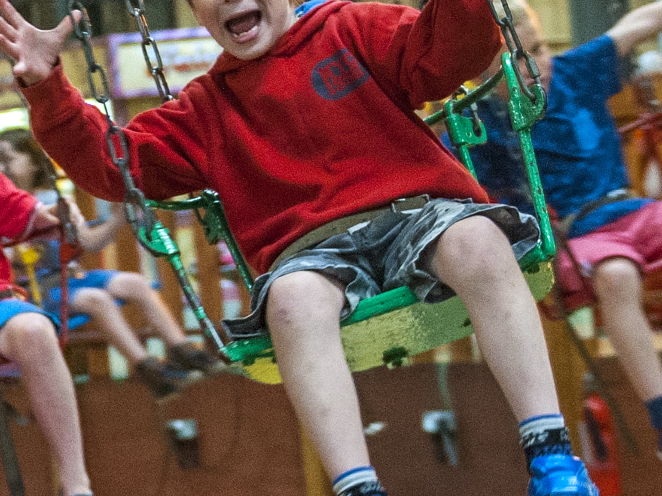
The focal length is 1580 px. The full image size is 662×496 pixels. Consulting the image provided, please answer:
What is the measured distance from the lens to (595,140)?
386cm

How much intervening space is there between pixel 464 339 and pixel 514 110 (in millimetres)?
2945

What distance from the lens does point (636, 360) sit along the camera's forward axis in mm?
3716

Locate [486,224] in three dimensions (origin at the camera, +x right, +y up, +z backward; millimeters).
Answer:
(208, 32, -2176)

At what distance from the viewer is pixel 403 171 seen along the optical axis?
91.1 inches

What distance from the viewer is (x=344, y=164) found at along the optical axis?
2.32 m

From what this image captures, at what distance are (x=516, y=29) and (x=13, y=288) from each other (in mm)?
1535

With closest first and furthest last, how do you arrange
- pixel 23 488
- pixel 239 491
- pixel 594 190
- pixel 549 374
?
1. pixel 549 374
2. pixel 23 488
3. pixel 594 190
4. pixel 239 491

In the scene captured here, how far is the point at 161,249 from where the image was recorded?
2.20 meters

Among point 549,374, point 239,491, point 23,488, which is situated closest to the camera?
point 549,374

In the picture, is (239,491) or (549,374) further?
(239,491)

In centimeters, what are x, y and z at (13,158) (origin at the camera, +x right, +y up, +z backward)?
(-113, 32, -556)

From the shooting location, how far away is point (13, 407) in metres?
4.10

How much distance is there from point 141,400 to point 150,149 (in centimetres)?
353

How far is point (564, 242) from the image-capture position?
3.59m

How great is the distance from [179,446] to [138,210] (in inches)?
146

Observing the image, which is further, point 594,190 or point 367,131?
point 594,190

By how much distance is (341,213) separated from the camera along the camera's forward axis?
7.51 ft

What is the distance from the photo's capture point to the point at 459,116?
2.40 m

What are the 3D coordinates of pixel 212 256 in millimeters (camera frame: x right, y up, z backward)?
(-435, -32, -5788)

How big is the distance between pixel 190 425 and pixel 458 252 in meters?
3.77

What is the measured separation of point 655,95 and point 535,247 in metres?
3.37

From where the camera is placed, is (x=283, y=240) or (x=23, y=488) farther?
(x=23, y=488)
